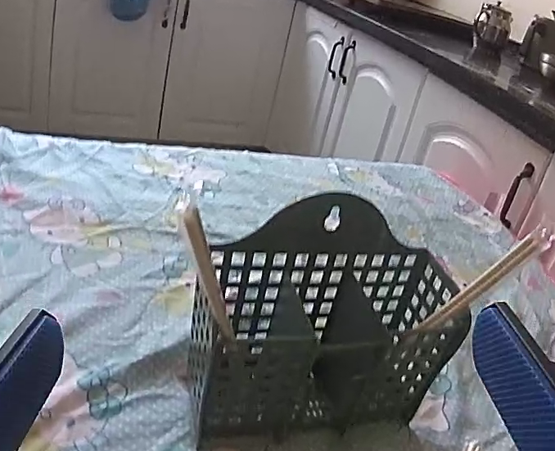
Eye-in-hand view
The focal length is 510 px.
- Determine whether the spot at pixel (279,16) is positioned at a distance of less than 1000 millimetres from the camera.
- No.
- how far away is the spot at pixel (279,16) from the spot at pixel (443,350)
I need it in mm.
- 1554 millimetres.
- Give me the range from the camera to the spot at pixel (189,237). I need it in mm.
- 225 millimetres.
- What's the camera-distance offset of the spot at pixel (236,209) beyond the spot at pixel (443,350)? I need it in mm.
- 256 millimetres.
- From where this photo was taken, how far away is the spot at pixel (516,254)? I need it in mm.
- 294 millimetres.
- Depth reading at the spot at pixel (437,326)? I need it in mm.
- 323 millimetres.
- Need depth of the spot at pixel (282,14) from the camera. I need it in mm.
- 1650 millimetres.
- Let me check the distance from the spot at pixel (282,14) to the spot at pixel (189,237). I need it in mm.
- 1605 millimetres.
